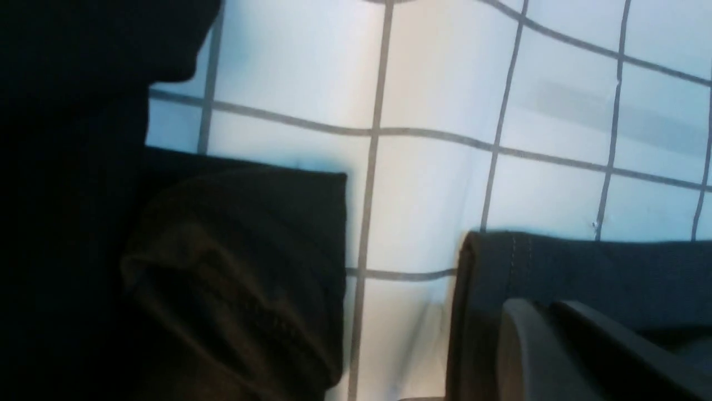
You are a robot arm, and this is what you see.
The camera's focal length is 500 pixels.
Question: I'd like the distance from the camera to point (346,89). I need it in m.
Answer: about 0.130 m

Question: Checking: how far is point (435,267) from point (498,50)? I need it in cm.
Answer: about 6.6 cm

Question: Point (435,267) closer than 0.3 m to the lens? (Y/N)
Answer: Y

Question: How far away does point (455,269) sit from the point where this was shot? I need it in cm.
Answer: about 14.9 cm

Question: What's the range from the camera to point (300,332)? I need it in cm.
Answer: about 11.4 cm

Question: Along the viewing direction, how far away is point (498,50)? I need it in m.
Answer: about 0.149 m

